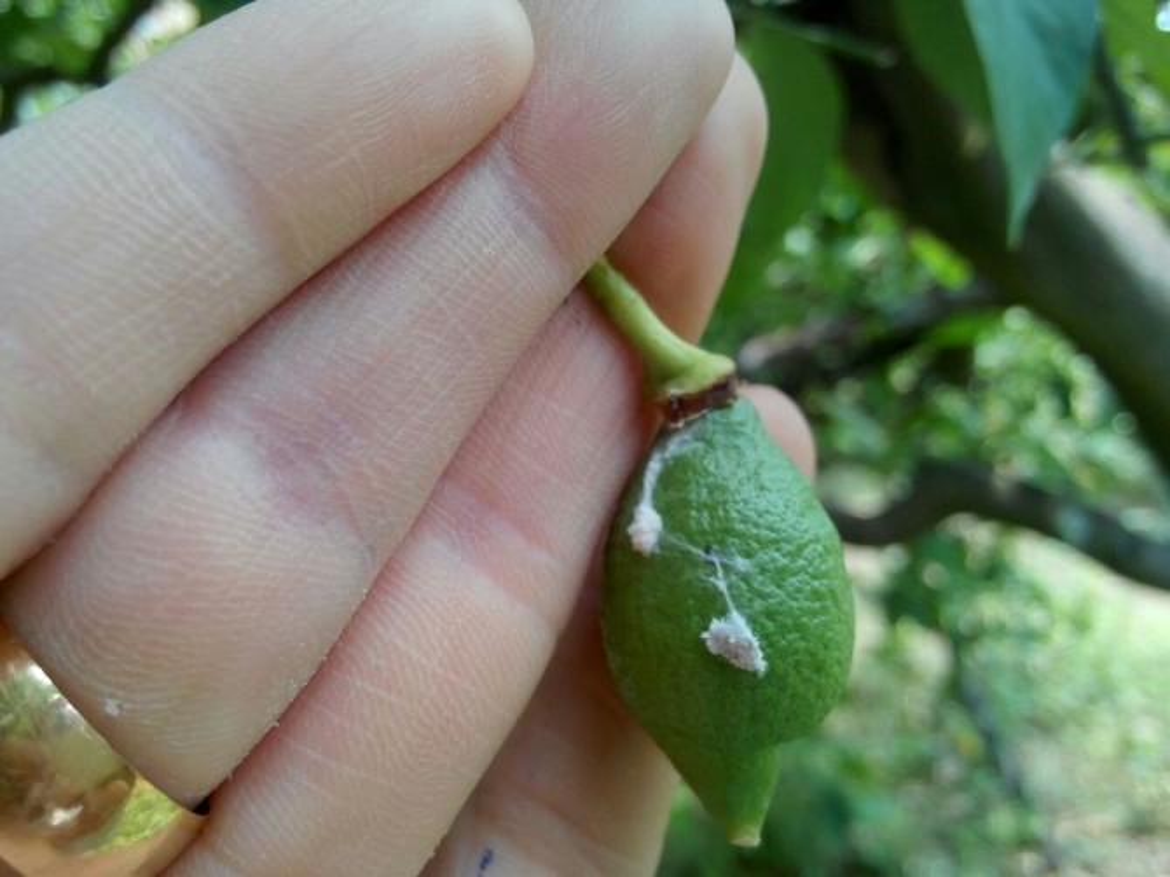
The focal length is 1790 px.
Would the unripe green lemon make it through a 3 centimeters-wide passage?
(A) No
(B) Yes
(B) Yes
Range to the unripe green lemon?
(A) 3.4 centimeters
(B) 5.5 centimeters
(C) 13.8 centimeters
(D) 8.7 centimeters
(C) 13.8 centimeters
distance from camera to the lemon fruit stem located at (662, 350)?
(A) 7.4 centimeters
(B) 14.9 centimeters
(B) 14.9 centimeters
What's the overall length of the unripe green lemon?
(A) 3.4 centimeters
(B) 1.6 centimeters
(A) 3.4 centimeters
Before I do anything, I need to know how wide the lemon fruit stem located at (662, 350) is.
0.4 centimeters.
